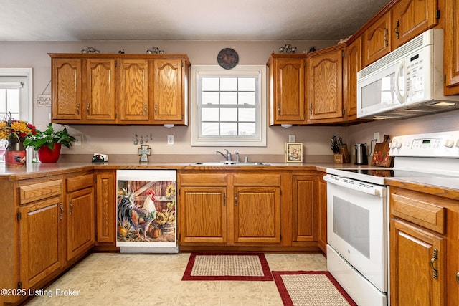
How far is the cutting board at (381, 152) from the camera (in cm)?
246.7
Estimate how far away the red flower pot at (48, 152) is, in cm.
304.2
